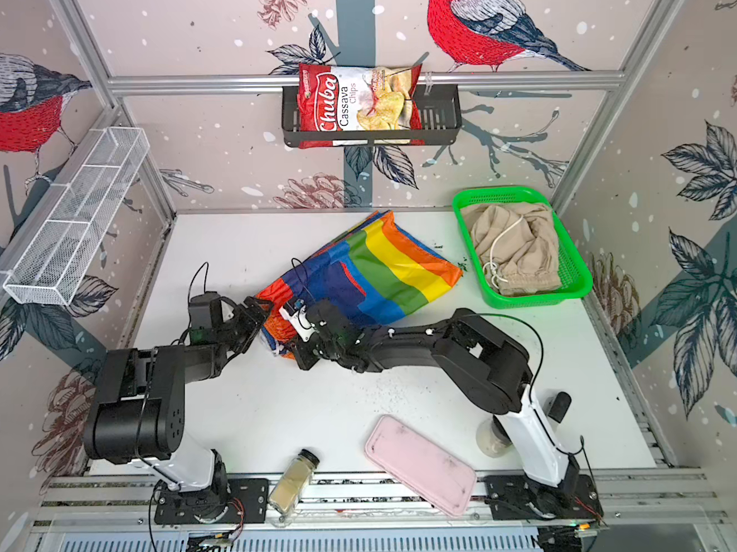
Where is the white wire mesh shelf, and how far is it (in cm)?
(49, 270), 71.4 cm
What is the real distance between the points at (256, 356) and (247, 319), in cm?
12.7
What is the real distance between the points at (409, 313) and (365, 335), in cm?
26.7
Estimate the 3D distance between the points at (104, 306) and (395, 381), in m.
0.704
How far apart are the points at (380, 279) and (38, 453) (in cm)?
78.6
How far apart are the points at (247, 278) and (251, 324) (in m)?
0.257
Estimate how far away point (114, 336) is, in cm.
100.3
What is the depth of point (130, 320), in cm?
106.8
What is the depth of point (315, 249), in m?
1.153
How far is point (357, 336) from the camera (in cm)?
76.9
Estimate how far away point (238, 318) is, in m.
0.872
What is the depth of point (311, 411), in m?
0.864
